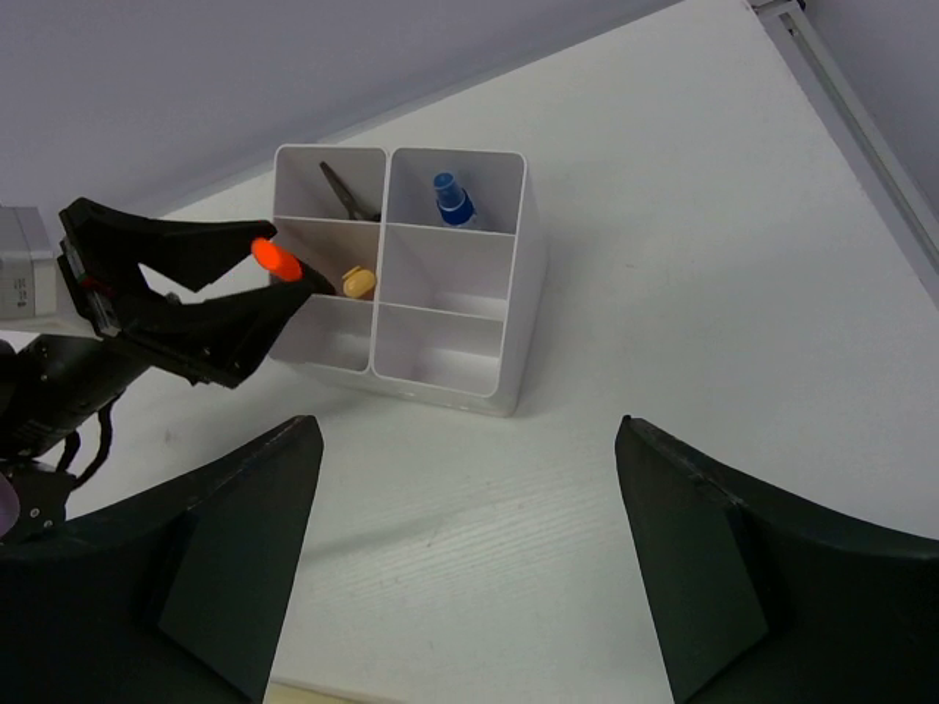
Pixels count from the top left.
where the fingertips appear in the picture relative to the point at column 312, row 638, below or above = above
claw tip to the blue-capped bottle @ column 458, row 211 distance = 11 in
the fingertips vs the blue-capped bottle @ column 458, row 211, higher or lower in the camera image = lower
